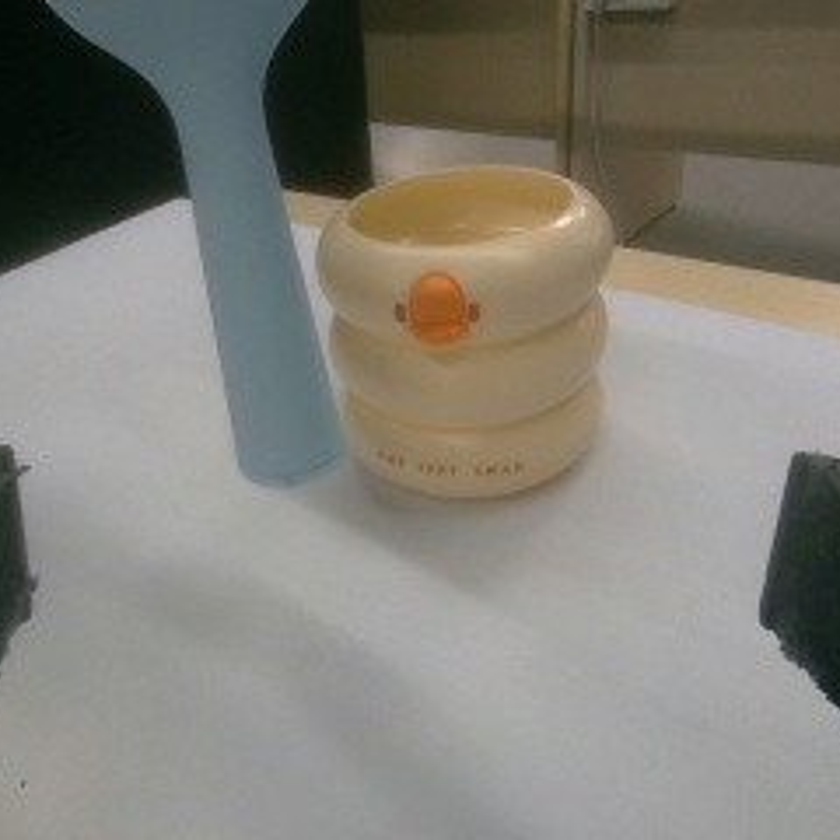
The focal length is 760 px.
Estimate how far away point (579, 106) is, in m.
1.50
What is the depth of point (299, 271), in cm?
19.8
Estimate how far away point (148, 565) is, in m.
0.28
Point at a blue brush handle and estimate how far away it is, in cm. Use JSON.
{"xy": [278, 390], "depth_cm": 19.9}
